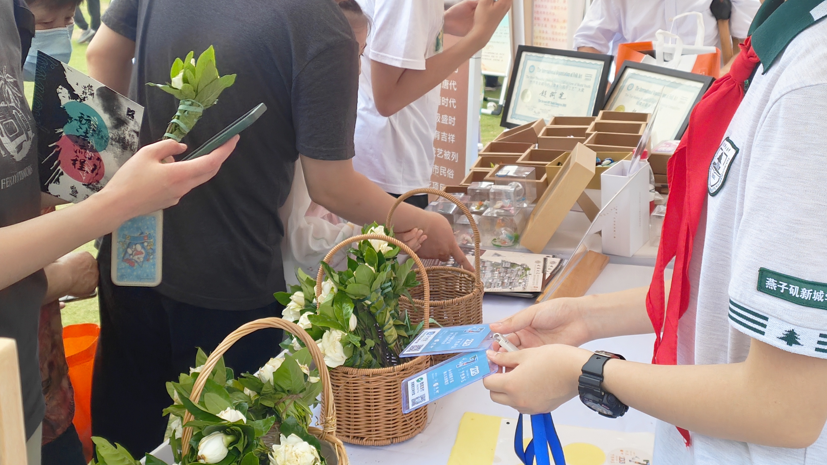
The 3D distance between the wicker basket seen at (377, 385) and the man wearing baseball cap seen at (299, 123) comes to 0.410 metres.
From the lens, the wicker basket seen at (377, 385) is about 1.105 metres away.
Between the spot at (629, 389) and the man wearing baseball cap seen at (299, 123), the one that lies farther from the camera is the man wearing baseball cap seen at (299, 123).
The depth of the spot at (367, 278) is 1.168 metres.
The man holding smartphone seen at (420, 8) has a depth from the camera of 1.851 metres.
